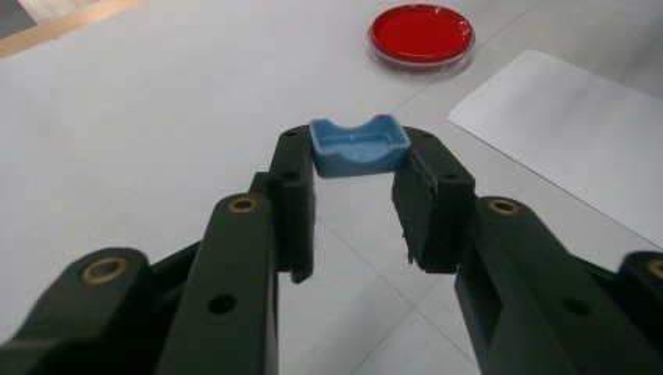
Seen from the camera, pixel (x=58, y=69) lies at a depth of 284 mm.
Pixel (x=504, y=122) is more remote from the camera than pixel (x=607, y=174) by 28 mm.
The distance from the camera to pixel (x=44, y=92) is 266 mm.
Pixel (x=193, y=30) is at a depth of 308 mm.
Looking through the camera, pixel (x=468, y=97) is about 231 mm away.
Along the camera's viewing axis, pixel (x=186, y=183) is 203 mm out.
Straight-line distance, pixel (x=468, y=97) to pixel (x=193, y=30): 247 mm.
